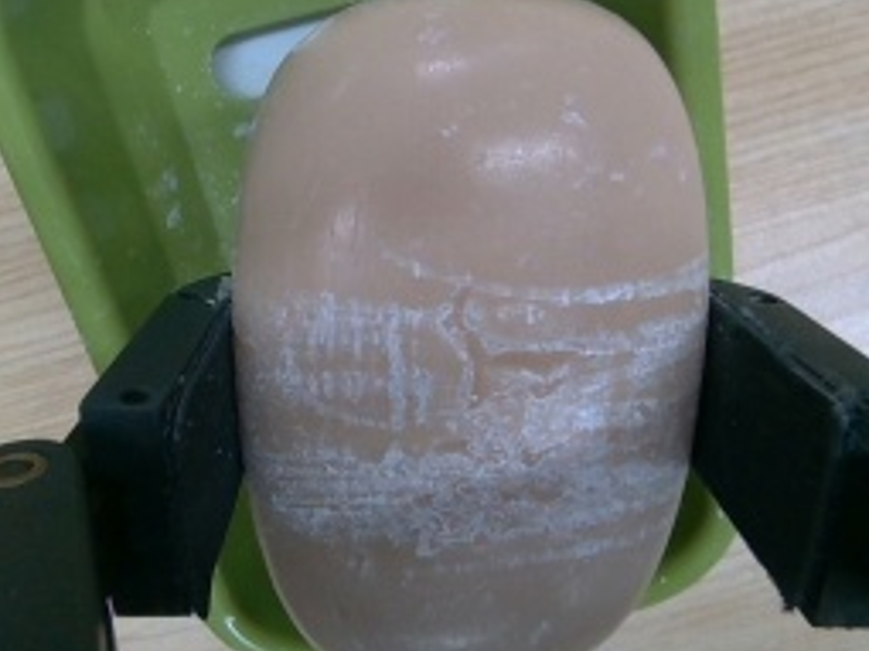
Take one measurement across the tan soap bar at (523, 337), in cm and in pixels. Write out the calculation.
True span ≈ 4.6 cm
Opposite edges: (240, 337), (700, 337)
Span in the image = 700 − 240 = 460 px
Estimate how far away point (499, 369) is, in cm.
6.9
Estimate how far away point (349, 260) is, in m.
0.066
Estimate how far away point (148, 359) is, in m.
0.073
